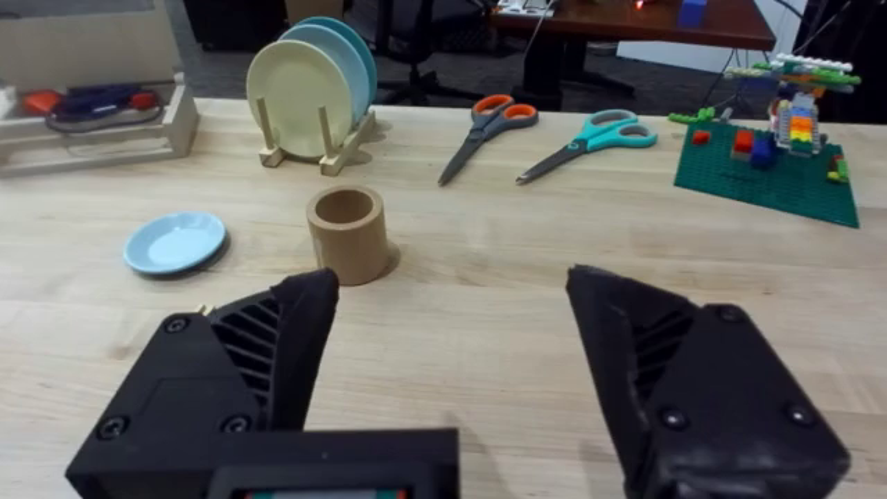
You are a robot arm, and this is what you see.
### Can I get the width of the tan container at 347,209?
55 mm

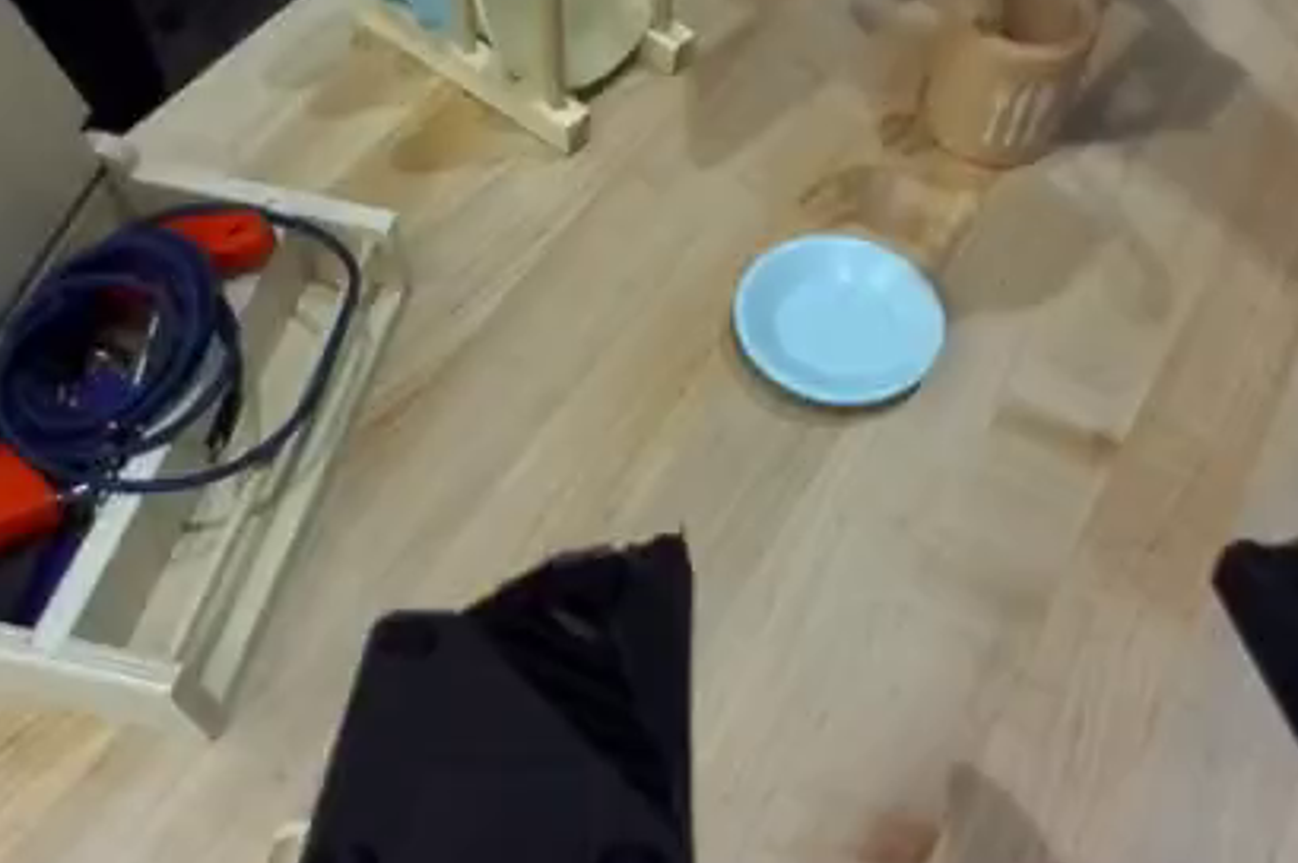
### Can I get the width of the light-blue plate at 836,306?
79 mm

